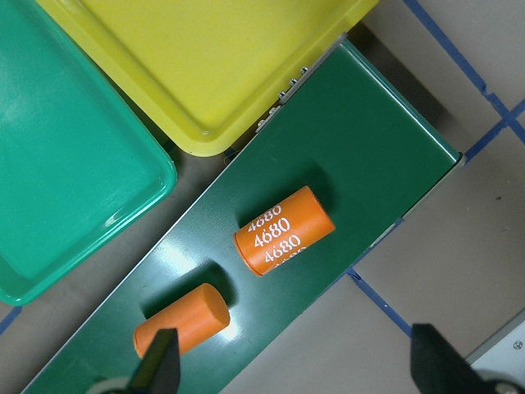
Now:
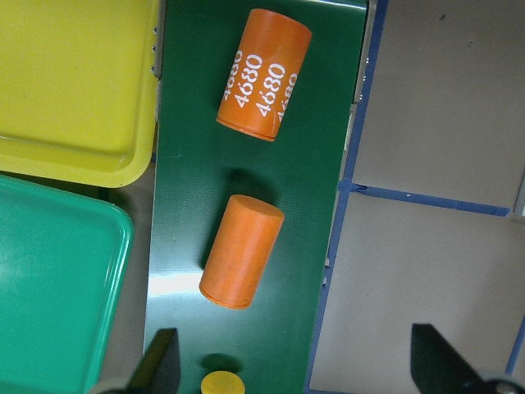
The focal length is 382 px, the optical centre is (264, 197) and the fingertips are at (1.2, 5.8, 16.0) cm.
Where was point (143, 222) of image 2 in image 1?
[182, 188]
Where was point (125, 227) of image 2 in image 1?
[168, 184]
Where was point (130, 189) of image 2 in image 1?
[191, 157]
